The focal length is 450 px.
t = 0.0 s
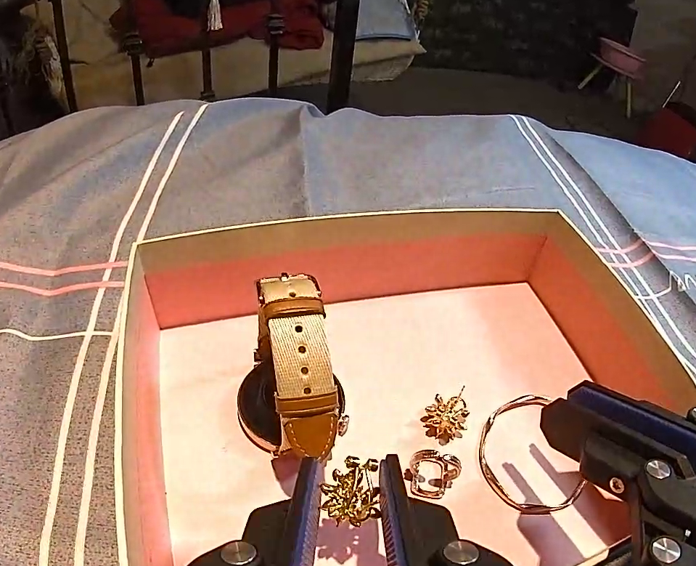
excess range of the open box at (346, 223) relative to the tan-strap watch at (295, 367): 6.0 cm
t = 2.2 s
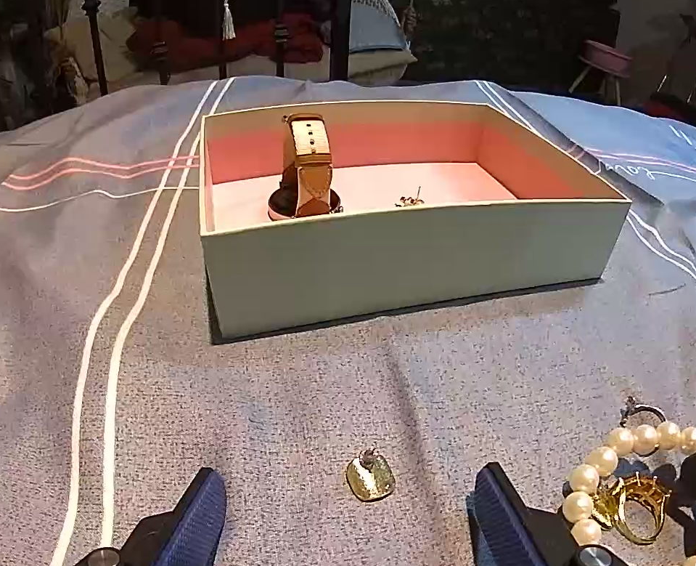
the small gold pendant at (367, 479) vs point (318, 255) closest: The small gold pendant at (367, 479)
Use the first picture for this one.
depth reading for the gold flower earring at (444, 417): 16.2 cm
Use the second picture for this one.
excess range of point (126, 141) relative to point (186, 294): 12.9 cm
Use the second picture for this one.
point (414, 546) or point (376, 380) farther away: Point (376, 380)
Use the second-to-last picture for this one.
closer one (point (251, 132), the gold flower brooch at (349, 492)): The gold flower brooch at (349, 492)
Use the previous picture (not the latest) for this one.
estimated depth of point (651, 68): 226.5 cm
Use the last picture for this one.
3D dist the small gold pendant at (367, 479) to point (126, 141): 32.3 cm
